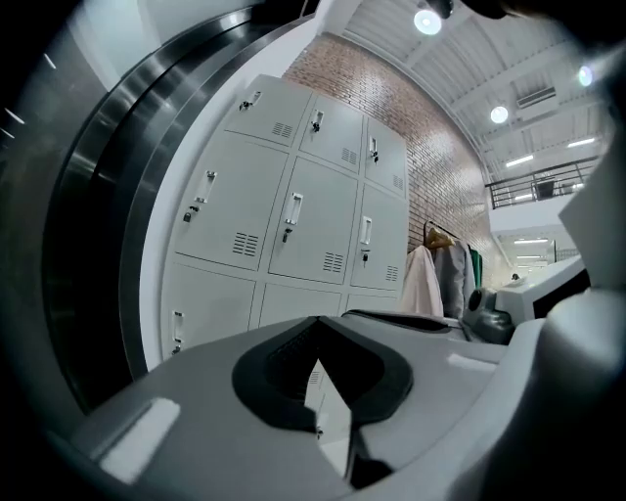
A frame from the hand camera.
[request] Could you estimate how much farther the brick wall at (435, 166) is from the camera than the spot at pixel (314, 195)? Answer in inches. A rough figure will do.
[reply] Depth-wise, the brick wall at (435, 166) exceeds the spot at pixel (314, 195) by 40 inches.
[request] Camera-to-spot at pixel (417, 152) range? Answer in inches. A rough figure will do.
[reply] In this image, the depth of the spot at pixel (417, 152) is roughly 54 inches.
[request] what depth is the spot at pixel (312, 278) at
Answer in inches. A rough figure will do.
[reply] From the lens, the spot at pixel (312, 278) is about 18 inches away.
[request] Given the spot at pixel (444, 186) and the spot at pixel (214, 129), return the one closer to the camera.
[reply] Between the spot at pixel (444, 186) and the spot at pixel (214, 129), the lens is nearest to the spot at pixel (214, 129).
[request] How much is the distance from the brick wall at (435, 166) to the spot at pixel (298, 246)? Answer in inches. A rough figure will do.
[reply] The distance of the brick wall at (435, 166) from the spot at pixel (298, 246) is about 90 inches.
